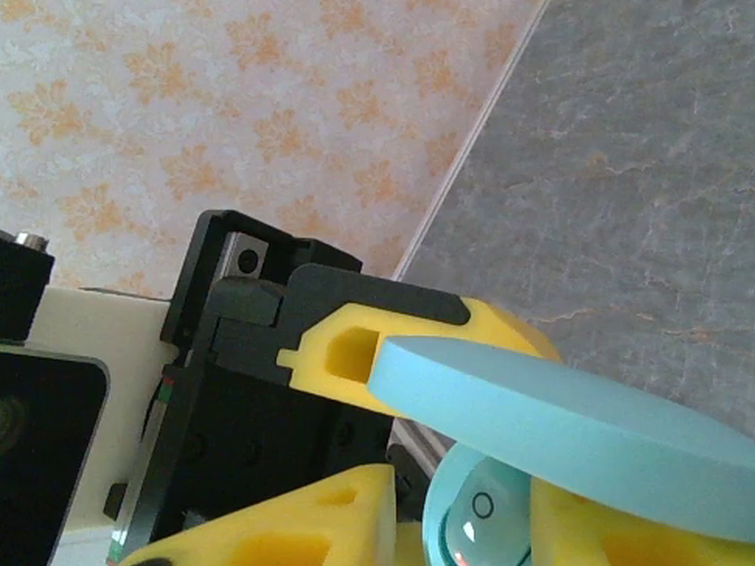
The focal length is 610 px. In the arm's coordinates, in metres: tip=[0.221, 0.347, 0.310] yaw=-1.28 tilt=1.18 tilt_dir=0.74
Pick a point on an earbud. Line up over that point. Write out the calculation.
Earbud: at (485, 532)
Where the gripper would land: (519, 501)
Error right in the image ~ -0.007 m
Error up in the image ~ -0.004 m
Image right, in the arm's axes = (cos(yaw), sin(yaw)) = (cos(-1.28), sin(-1.28)) = (0.287, -0.958)
Image up, in the arm's axes = (-sin(yaw), cos(yaw)) = (0.958, 0.287)
Move = error right * image right + error up * image up = -0.007 * (0.287, -0.958) + (-0.004) * (0.958, 0.287) = (-0.006, 0.006) m
New position = tip + move = (0.221, 0.347) + (-0.006, 0.006) = (0.215, 0.353) m
Length of the move = sqrt((-0.006)**2 + 0.006**2) = 0.008 m
Already lined up (within 0.02 m)? 0.008 < 0.02, so yes
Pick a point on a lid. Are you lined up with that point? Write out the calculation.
Lid: at (628, 448)
Where the gripper would land: (519, 501)
Error right in the image ~ 0.038 m
Error up in the image ~ -0.002 m
Image right, in the arm's axes = (cos(yaw), sin(yaw)) = (cos(-1.28), sin(-1.28)) = (0.287, -0.958)
Image up, in the arm's axes = (-sin(yaw), cos(yaw)) = (0.958, 0.287)
Move = error right * image right + error up * image up = 0.038 * (0.287, -0.958) + (-0.002) * (0.958, 0.287) = (0.009, -0.037) m
New position = tip + move = (0.221, 0.347) + (0.009, -0.037) = (0.230, 0.310) m
Length of the move = sqrt(0.009**2 + (-0.037)**2) = 0.038 m
Lined up (within 0.02 m)? 0.038 >= 0.02, so no
